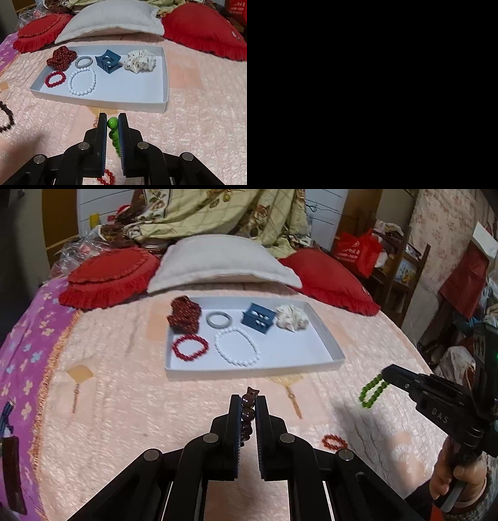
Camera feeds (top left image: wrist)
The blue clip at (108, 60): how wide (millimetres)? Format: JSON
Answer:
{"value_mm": 62}
